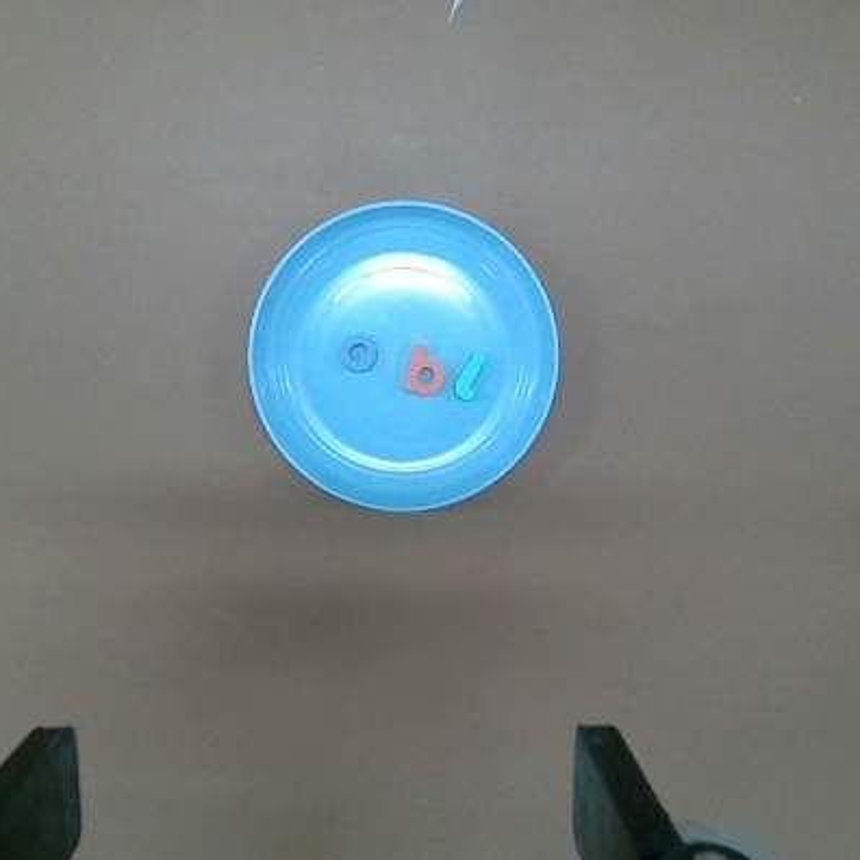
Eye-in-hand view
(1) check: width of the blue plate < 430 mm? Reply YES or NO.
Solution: YES.
